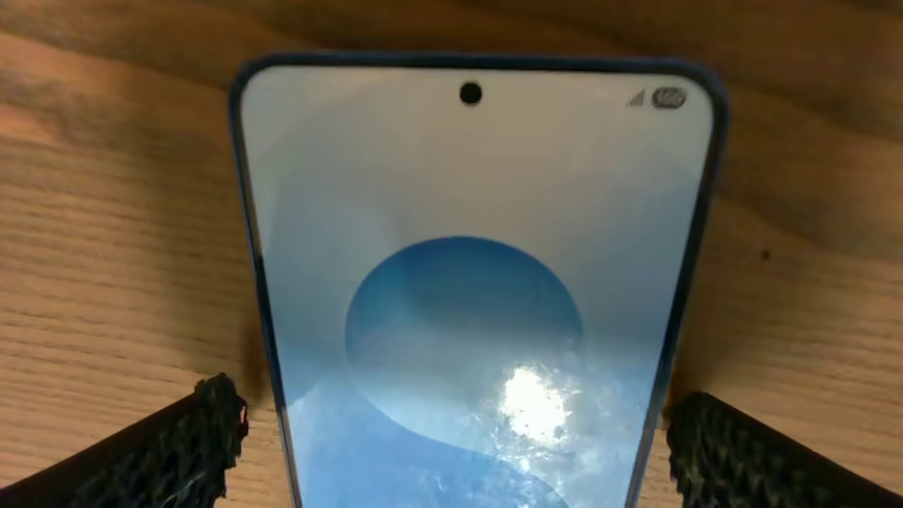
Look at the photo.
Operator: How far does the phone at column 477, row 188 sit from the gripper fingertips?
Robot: roughly 0.050 m
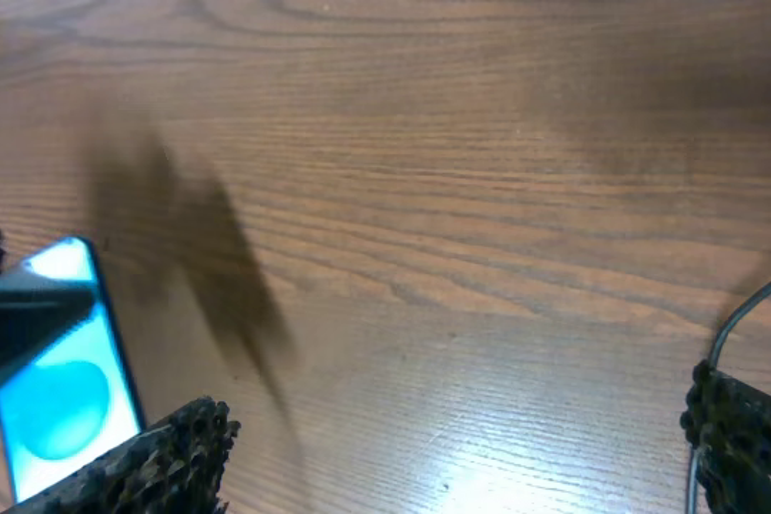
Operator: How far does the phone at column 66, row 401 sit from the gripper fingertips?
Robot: roughly 0.286 m
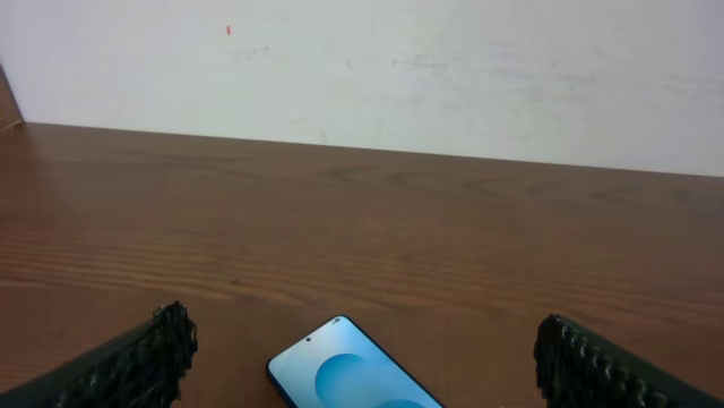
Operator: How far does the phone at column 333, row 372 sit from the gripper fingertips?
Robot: roughly 0.182 m
